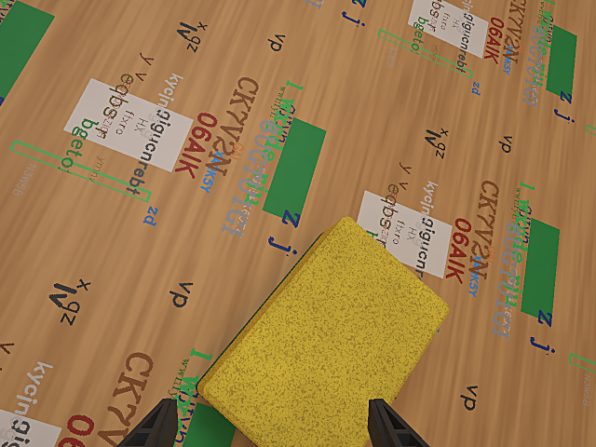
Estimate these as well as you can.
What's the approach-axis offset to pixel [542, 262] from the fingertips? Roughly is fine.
approx. 5 inches
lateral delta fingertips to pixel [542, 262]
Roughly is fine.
right 6 inches
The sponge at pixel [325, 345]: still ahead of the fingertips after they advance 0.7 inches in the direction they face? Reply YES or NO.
YES
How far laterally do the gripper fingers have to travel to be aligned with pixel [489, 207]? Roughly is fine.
right 5 inches
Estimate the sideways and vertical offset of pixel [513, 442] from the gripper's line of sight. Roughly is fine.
right 5 inches; down 3 inches
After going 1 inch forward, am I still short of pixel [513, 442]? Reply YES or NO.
YES
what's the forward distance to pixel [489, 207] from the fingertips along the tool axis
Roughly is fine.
approx. 5 inches
